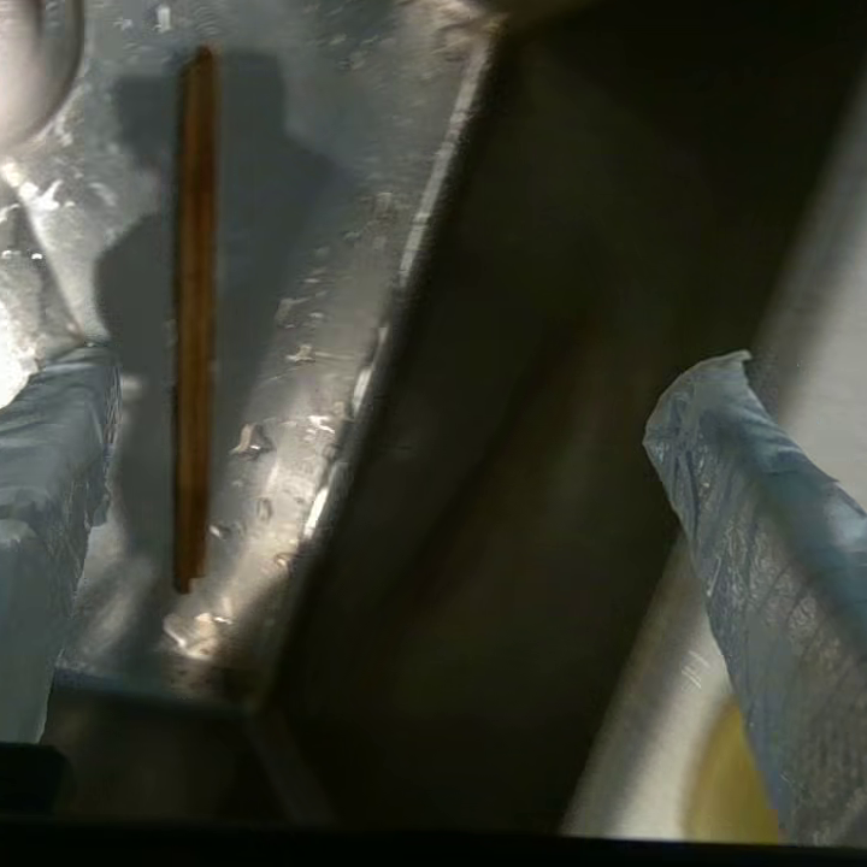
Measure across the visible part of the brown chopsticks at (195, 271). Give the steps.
Physical span ≈ 24.8 cm
Edge pixels: (190, 589), (200, 47)
Apparent span = √((200 - 190)² + (589 - 47)²) = 542 px
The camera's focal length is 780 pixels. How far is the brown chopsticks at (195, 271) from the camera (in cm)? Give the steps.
Depth = focal length · physical span / apparent span = 780 · 24.8 / 542 = 35.7 cm
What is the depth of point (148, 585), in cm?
37.6
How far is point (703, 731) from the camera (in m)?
0.214
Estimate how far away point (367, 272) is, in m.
0.380
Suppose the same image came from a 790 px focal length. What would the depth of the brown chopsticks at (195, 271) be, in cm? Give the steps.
Depth = focal length · physical span / apparent span = 790 · 24.8 / 542 = 36.1 cm
